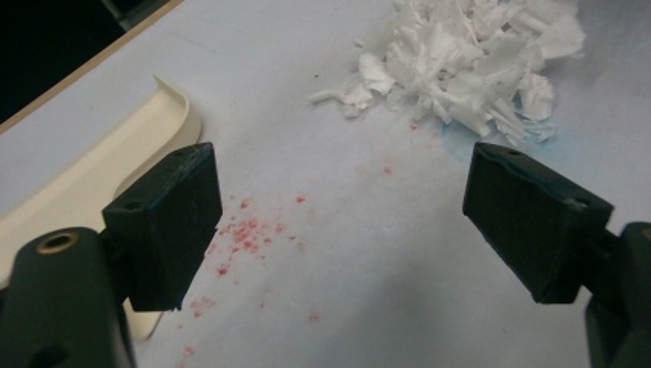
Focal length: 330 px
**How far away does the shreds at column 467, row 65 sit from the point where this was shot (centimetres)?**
~17.3 cm

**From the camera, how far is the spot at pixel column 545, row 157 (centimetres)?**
~14.1 cm

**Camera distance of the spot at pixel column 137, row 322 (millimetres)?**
~153 mm

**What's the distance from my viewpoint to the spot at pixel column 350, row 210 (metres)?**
~0.157 m

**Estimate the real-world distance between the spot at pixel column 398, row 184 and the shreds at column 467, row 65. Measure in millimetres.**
~76 mm

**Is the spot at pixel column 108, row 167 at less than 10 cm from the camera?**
No

